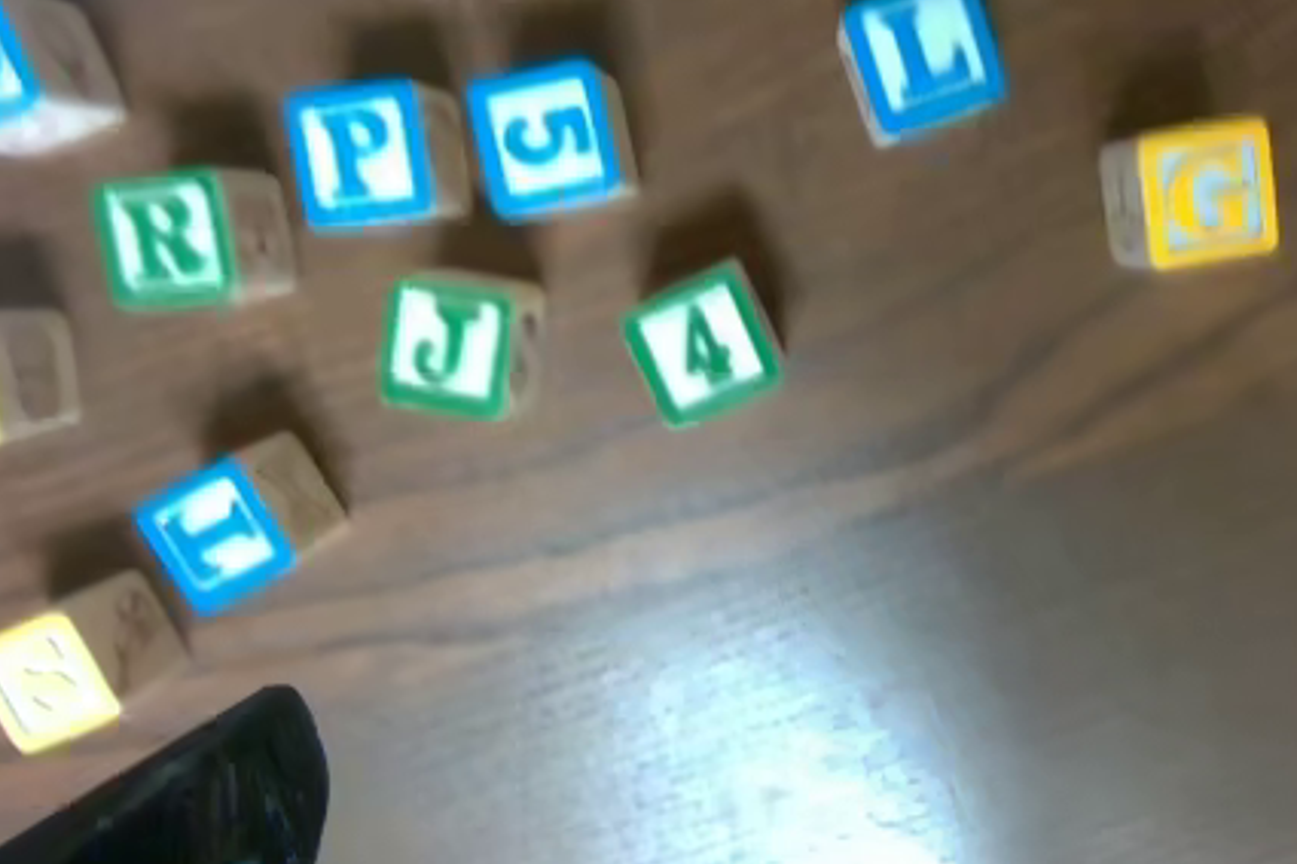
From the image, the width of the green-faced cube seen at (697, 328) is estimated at 32 millimeters.
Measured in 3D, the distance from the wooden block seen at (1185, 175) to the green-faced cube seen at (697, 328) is 117 millimeters.
